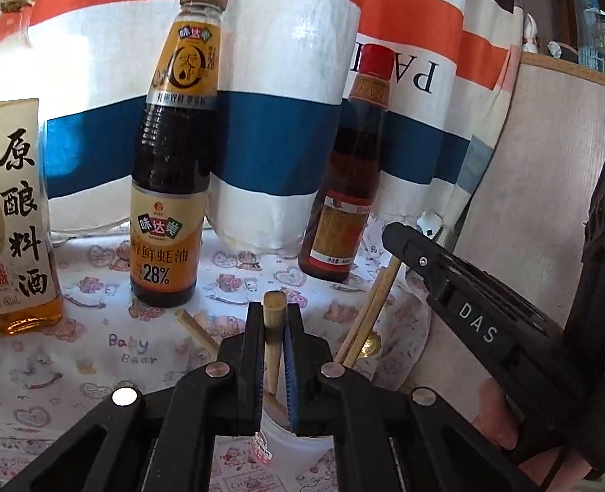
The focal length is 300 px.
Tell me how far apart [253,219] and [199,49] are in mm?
121

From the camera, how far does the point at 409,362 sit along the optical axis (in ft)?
1.38

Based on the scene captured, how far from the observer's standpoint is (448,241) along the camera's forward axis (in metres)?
0.38

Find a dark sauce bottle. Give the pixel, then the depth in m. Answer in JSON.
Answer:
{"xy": [173, 162], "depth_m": 0.176}

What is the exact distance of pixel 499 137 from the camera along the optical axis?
29.5 cm

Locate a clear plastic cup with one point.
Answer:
(296, 442)

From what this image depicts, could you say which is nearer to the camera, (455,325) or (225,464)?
(455,325)

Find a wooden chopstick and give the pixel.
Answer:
(272, 338)

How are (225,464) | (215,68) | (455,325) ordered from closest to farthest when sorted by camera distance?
(455,325) → (215,68) → (225,464)

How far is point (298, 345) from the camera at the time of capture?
0.303 feet

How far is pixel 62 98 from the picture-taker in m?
0.13

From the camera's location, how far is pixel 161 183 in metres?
0.18

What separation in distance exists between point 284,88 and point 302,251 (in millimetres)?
202

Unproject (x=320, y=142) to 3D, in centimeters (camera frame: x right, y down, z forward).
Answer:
(1.3, -6.8, 19.0)

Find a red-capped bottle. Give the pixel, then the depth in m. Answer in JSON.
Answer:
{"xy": [351, 181], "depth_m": 0.287}

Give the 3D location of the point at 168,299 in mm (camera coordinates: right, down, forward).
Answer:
(-106, 44, 219)

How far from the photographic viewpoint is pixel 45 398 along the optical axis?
147 mm

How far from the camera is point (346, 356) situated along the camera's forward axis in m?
0.27

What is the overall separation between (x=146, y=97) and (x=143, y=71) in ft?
0.07

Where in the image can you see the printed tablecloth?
(27, 376)

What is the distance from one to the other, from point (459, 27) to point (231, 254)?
357 millimetres

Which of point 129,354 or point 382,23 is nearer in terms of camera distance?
point 129,354

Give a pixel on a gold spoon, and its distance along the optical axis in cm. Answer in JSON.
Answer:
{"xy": [370, 342], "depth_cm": 25.8}
